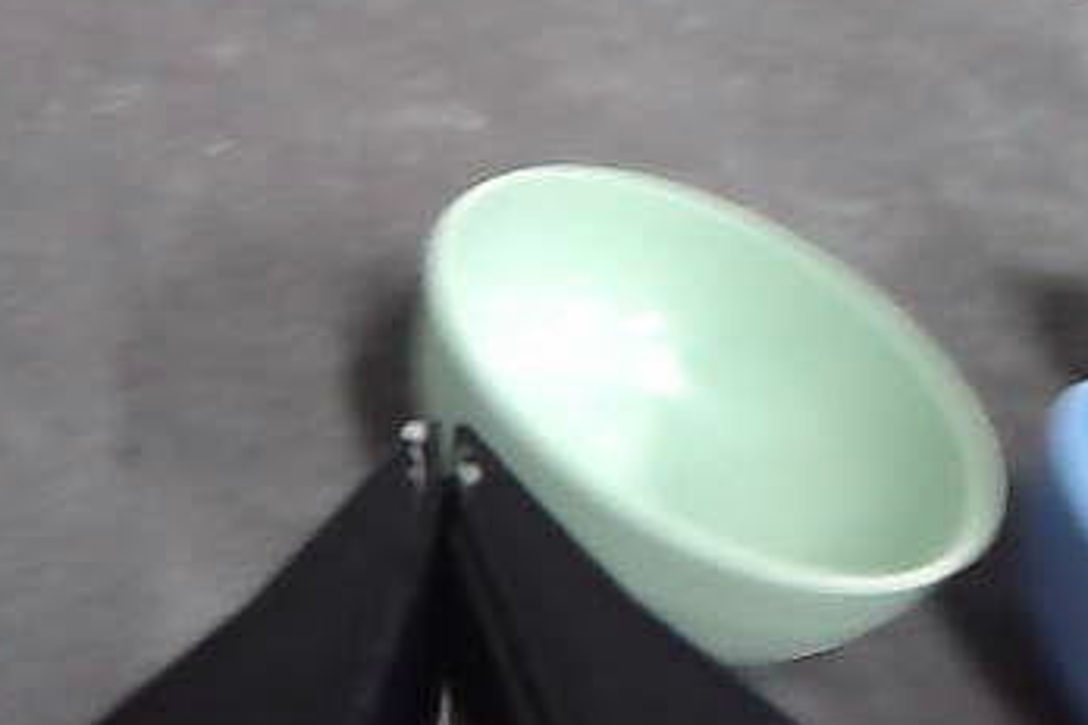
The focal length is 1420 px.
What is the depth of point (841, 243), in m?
0.53
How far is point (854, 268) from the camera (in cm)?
51.4
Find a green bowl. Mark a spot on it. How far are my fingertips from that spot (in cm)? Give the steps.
Where the fingertips would meet: pixel (439, 475), depth ≈ 13.3 cm
Green bowl: pixel (747, 434), depth ≈ 37.1 cm
Ahead = object depth - fingertip depth = 37.1 - 13.3 = 23.8 cm
Right of the fingertips ≈ 8.0 cm
Down from the fingertips ≈ 3.8 cm
Distance = √(ahead² + right² + down²) = √(23.8² + 8.0² + 3.8²) = 25.4 cm
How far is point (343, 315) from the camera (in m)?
0.38
